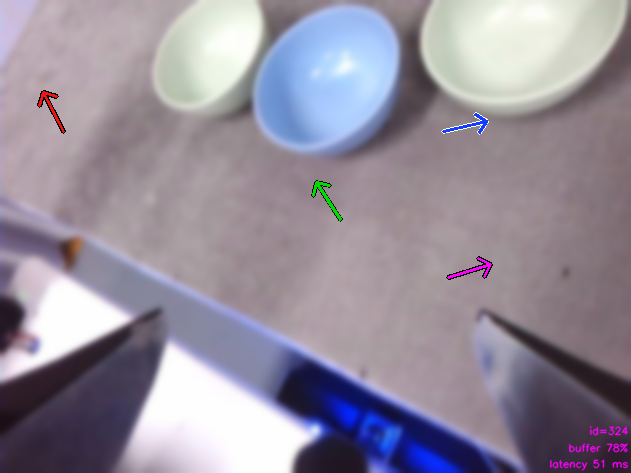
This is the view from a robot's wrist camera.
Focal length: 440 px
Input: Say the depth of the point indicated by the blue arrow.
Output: 36.6 centimetres
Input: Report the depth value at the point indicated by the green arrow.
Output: 41.7 centimetres
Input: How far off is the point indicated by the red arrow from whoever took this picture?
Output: 66.8 centimetres
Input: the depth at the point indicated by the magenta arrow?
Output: 33.2 centimetres
